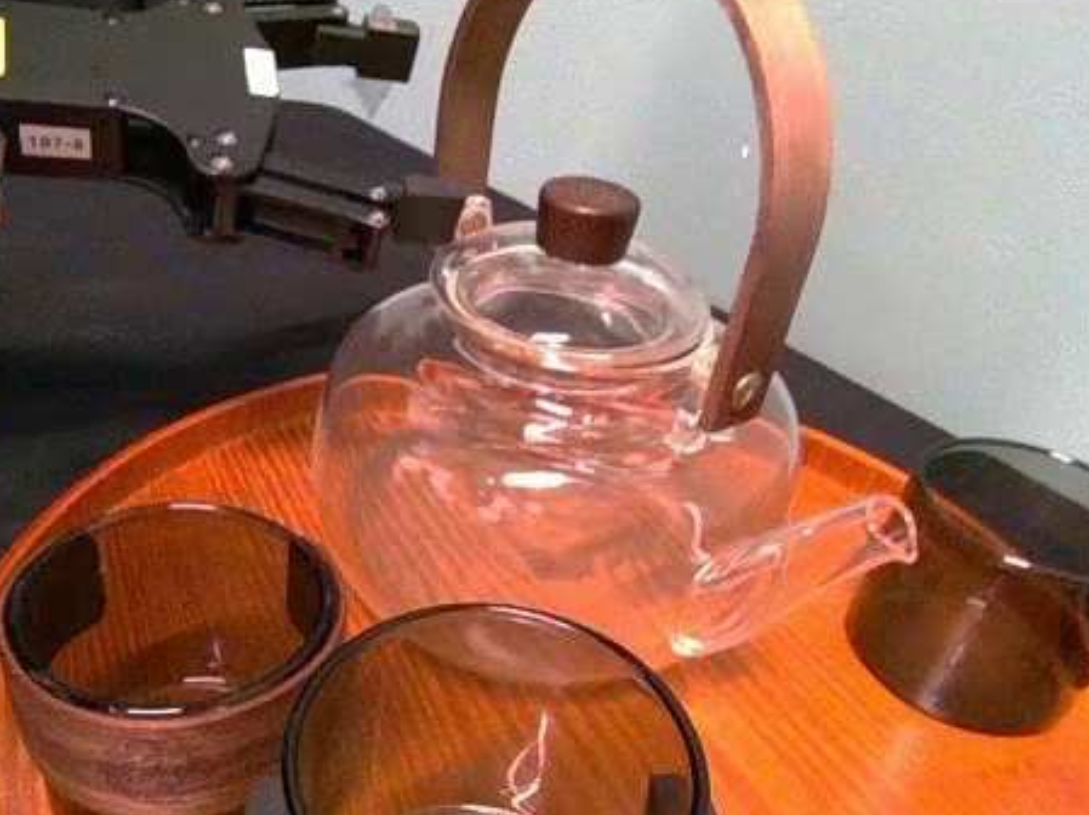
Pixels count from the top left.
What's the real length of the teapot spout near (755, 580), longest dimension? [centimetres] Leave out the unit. 6.3
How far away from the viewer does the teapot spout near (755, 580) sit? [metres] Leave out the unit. 0.237
